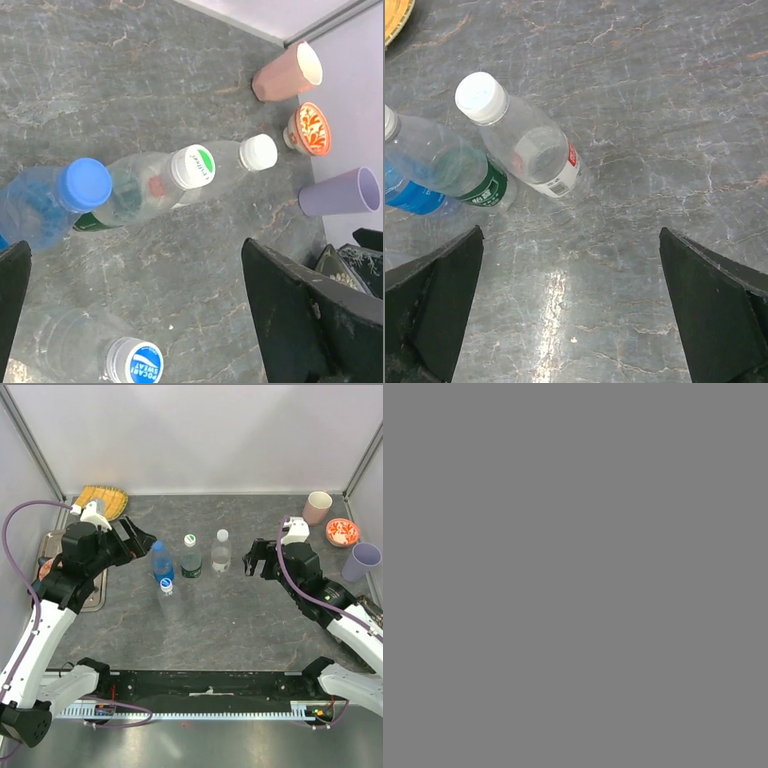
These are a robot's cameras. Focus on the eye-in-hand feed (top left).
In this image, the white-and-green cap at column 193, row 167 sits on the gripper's right.
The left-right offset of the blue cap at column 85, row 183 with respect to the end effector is 1.2 in to the left.
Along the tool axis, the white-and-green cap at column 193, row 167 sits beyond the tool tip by 4.4 in.
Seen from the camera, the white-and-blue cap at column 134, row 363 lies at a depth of 9.0 in.
